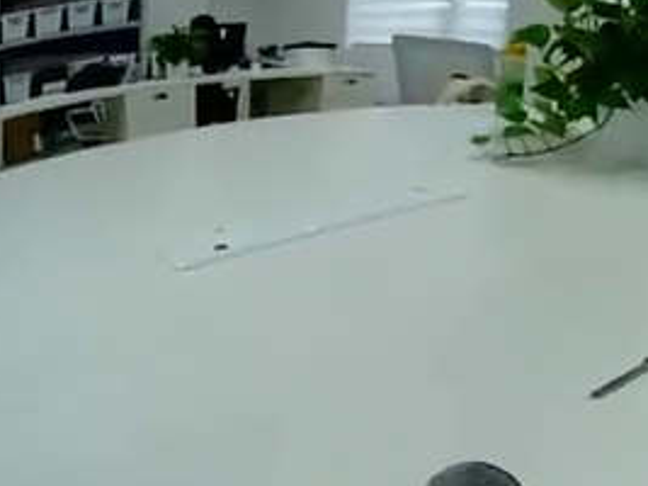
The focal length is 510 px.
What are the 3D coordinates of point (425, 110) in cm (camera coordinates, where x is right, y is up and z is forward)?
(21.9, 30.2, 112.5)

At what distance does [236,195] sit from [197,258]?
0.15 meters

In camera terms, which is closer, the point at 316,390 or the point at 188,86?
the point at 316,390

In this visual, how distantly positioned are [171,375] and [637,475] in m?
0.21

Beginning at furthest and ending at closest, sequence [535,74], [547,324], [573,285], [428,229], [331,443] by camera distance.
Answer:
1. [535,74]
2. [428,229]
3. [573,285]
4. [547,324]
5. [331,443]

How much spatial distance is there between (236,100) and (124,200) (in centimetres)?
342.6

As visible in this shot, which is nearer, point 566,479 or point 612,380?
point 566,479

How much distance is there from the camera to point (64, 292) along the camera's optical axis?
0.32 m

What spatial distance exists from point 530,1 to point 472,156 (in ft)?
7.91

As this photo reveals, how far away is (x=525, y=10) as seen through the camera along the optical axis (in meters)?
2.56

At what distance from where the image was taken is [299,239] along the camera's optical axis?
389 mm

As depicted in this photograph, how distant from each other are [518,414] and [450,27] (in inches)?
130.71

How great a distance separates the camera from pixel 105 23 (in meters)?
4.25

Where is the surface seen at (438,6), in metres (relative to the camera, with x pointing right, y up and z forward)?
(0.670, 1.602, 3.149)

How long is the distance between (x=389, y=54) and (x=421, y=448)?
3.72 m

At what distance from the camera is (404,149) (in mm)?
708

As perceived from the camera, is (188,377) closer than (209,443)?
No

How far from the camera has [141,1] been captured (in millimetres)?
4385

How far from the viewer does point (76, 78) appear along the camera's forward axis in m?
3.04

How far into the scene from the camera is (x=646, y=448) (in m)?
0.17

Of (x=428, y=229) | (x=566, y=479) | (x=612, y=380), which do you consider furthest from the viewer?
(x=428, y=229)

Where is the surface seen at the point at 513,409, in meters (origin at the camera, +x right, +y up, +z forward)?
(0.079, -0.071, 0.200)

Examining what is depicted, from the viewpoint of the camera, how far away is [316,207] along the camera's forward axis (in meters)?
0.46
